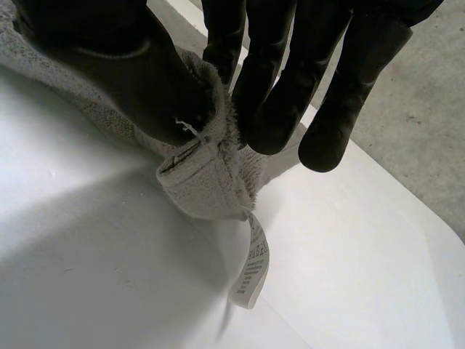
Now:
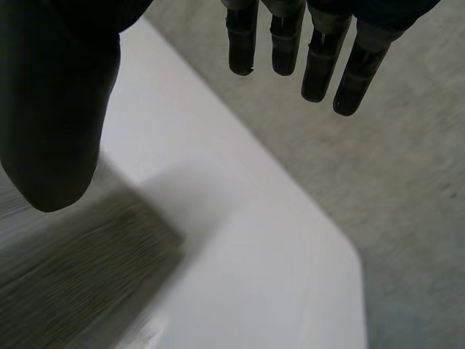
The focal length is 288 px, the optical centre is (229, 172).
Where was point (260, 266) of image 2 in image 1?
[383, 225]
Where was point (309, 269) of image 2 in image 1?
[422, 237]
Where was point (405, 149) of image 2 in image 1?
out of view
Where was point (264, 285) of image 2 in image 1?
[393, 240]
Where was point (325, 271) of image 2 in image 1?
[436, 242]
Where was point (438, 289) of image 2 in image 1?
out of view
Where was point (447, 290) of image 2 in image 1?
out of view
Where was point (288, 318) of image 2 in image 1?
[423, 272]
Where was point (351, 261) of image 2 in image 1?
[453, 240]
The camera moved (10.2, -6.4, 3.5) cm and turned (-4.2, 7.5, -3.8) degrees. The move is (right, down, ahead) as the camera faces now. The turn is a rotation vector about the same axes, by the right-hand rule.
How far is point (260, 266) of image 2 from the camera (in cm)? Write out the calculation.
Match in image 1: (383, 225)
Lens distortion: small
Corrected for the turn = (383, 225) rotated by (4.2, -7.5, 3.8) degrees = (333, 209)
Shift in x = 333 - 260 = 73 px
Pixels from centre = 333 - 229 = 104 px
Depth = (focal length · move right - pixels from centre · move ahead) / shift = (288 · 10.2 - 104 · 3.5) / 73 = (2937.6 - 364) / 73 = 2573.6 / 73 = 35.3 cm
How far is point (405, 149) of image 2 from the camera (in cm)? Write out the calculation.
Match in image 1: out of view, so can't triangulate
Depth ≈ 52.2 cm
